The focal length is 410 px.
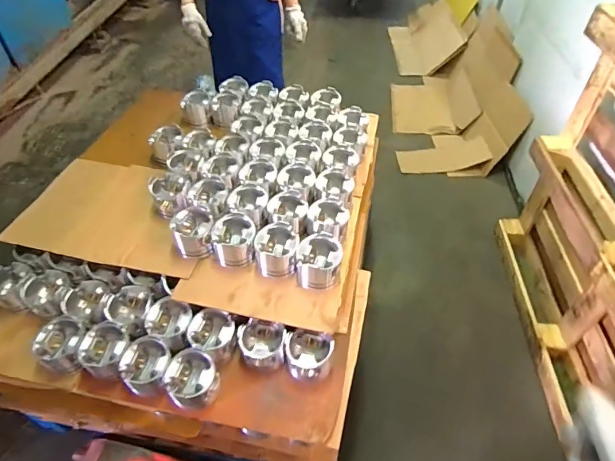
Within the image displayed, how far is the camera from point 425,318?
1.627 meters

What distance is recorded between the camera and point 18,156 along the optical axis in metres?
2.418

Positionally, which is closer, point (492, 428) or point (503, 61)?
point (492, 428)

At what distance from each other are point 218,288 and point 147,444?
52.8cm

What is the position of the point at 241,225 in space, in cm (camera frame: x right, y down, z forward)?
(-17.7, -1.5, 108.5)

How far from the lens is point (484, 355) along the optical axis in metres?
1.470

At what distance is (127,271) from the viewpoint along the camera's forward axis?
110.0 cm

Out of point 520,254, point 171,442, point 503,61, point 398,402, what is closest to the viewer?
point 171,442

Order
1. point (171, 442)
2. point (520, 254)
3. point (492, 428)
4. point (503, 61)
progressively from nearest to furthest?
1. point (171, 442)
2. point (492, 428)
3. point (520, 254)
4. point (503, 61)

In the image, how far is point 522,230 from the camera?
1.836 m

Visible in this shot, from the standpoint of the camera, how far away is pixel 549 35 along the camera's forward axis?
1.868 m

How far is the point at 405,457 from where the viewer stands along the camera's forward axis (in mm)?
1408

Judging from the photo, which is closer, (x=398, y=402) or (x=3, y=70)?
(x=398, y=402)

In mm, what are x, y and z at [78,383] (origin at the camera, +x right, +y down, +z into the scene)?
(-569, 382, 1013)

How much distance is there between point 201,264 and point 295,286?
262 millimetres

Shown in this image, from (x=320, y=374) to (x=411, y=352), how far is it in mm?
692

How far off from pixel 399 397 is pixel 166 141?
1.238 meters

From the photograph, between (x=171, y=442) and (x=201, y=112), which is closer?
(x=171, y=442)

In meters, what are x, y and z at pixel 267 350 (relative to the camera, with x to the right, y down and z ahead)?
(-0.095, 0.286, 0.975)

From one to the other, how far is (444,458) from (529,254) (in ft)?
3.127

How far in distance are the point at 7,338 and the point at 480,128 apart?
7.518 feet

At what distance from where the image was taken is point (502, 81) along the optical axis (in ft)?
7.321

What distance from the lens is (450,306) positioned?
162.9cm
